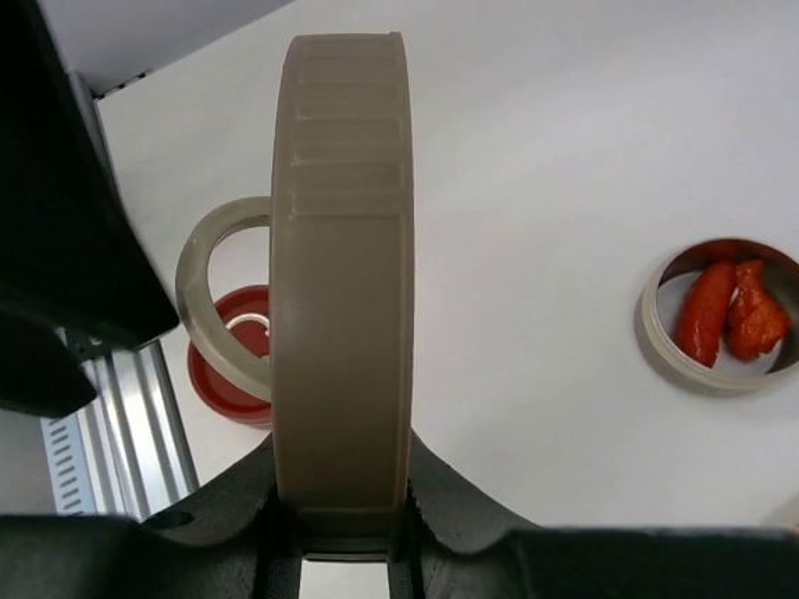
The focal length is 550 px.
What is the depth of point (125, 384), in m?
0.532
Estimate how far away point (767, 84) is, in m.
0.489
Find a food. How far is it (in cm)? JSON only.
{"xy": [758, 320], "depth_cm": 39.6}
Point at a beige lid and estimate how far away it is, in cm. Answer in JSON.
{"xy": [341, 270], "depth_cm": 7.2}
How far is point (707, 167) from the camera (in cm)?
47.6
